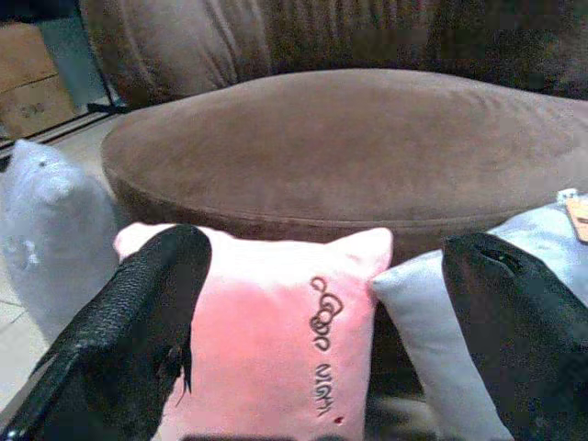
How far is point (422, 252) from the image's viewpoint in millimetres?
385

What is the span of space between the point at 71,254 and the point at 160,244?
41.8 cm

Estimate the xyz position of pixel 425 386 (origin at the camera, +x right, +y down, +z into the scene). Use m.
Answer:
(0.114, 0.149, 0.335)

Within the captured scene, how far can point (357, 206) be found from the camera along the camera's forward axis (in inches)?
14.88

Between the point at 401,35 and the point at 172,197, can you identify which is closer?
the point at 172,197

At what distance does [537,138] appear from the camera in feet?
1.378

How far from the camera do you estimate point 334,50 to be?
76.4 cm

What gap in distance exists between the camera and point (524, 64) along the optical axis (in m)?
0.588

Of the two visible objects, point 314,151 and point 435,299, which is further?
point 314,151

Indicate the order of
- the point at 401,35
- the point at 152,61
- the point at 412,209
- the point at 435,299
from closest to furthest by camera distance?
the point at 435,299 → the point at 412,209 → the point at 152,61 → the point at 401,35

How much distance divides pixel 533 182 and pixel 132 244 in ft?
1.321

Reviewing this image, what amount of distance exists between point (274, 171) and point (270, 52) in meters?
0.470

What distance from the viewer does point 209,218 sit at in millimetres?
414

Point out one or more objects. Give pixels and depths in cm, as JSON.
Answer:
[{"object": "pink pillow", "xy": [286, 331], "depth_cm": 32.2}]

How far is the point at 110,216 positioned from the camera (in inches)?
18.15

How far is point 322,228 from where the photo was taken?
15.11 inches

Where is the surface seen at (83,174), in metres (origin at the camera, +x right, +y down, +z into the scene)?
(-0.260, -0.056, 0.452)

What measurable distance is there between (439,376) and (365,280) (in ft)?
0.335
